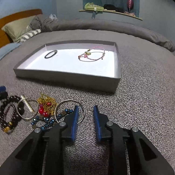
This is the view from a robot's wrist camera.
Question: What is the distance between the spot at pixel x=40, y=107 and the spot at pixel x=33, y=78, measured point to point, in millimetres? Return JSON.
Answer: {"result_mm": 89}

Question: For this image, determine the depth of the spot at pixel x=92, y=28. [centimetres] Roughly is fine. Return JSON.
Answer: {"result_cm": 61}

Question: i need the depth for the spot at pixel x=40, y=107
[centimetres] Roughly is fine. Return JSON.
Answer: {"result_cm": 12}

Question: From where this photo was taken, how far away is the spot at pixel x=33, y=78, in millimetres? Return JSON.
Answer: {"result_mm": 166}

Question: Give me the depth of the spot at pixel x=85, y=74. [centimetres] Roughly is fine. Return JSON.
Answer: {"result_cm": 12}

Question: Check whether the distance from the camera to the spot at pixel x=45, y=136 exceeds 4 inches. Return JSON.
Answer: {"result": false}

